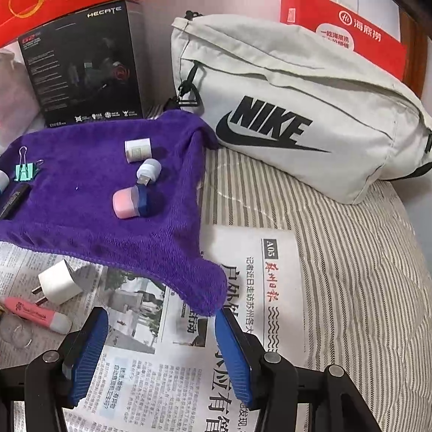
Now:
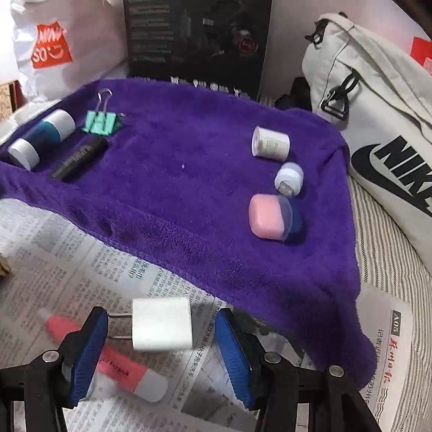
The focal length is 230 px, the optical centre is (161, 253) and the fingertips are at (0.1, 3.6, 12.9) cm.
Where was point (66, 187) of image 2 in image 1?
[4, 222]
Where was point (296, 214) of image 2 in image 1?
[143, 194]
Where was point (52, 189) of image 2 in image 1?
out of view
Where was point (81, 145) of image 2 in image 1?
[14, 192]
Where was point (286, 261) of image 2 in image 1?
[140, 228]
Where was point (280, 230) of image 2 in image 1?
[131, 209]
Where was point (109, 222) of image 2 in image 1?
[27, 235]
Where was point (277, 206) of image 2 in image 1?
[128, 194]
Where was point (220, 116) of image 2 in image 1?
[107, 140]
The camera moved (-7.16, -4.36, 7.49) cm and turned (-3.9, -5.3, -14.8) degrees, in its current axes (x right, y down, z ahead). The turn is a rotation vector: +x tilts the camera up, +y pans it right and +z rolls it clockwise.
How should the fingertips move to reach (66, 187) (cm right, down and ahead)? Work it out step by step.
In image 1: (4, 222)
Lens distortion: too large to triangulate
Depth ~ 13.7 cm
Right of the camera ~ -6.3 cm
Down from the camera ~ -4.4 cm
From the fingertips = (right, down, depth) - fingertips = (-6.3, -4.4, 13.7) - (0.1, 3.6, 12.9) = (-6.4, -8.0, 0.8) cm
Would the fingertips close on that exact spot? no
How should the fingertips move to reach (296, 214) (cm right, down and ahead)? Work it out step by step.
In image 1: (143, 194)
Lens distortion: too large to triangulate
Depth ~ 13.4 cm
Right of the camera ~ 9.0 cm
Down from the camera ~ -2.7 cm
From the fingertips = (right, down, depth) - fingertips = (9.0, -2.7, 13.4) - (0.1, 3.6, 12.9) = (8.9, -6.3, 0.5) cm
Would the fingertips close on that exact spot? no
